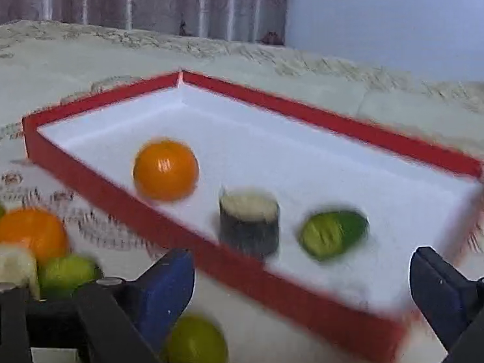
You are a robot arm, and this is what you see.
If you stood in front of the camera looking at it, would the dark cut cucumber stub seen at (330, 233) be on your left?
Yes.

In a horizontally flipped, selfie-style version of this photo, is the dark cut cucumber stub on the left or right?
Left.

